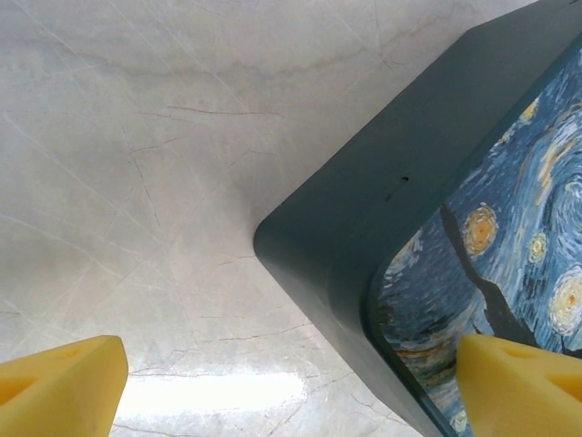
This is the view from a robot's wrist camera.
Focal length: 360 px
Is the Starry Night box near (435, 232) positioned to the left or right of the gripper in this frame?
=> right
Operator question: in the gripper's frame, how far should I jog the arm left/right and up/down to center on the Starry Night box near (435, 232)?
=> right: 3.4 cm, up: 3.3 cm
